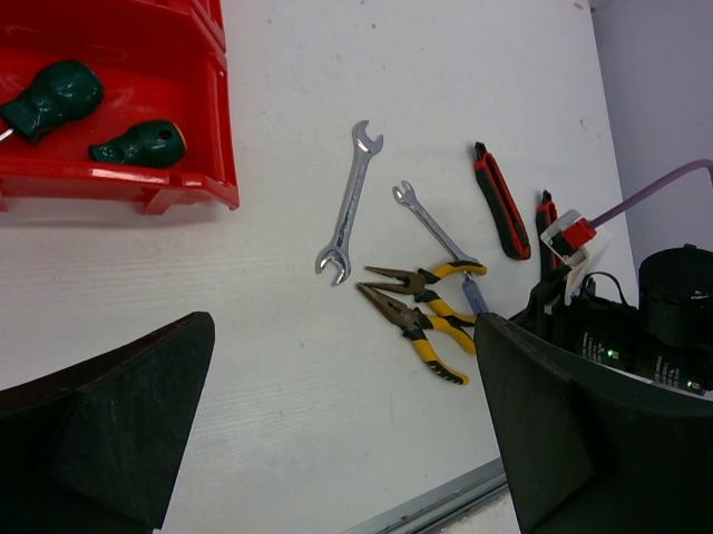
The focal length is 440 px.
Input: Seen from the wrist camera, is moving the tray near column 167, row 188 toward the small wrench near column 429, row 223 a move to the right or to the left?
Output: Right.
Input: in this photo, which way does the tray near column 167, row 188 have to slide to end up at the large wrench near column 348, row 200: right or left?
Output: Right.
Input: Moving the tray near column 167, row 188 so it sits at the large wrench near column 348, row 200: farther from the camera, or closer to the camera?
Output: Farther.
Input: In this wrist-camera image, is the small wrench near column 429, row 223 farther from the camera than the tray near column 167, row 188 or closer to it?
Output: Farther.
